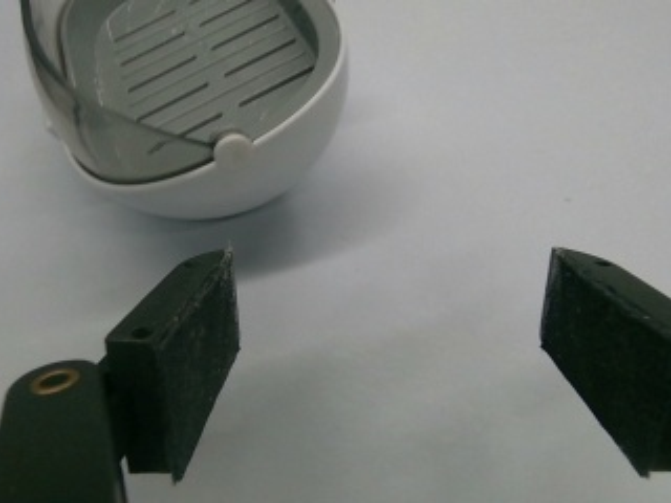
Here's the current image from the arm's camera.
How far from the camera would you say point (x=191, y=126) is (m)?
Looking through the camera, point (x=191, y=126) is about 0.148 m away.
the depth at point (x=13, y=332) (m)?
The distance between the lens and point (x=13, y=332) is 0.135 m.
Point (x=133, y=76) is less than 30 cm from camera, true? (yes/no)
yes
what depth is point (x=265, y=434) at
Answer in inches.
The range from the camera to point (x=265, y=434) is 4.7 in.
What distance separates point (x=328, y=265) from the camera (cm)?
Point (x=328, y=265) appears at a camera distance of 15.2 cm.
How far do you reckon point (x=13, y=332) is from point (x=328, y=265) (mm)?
A string stretched from point (x=13, y=332) to point (x=328, y=265) would measure 96 mm.
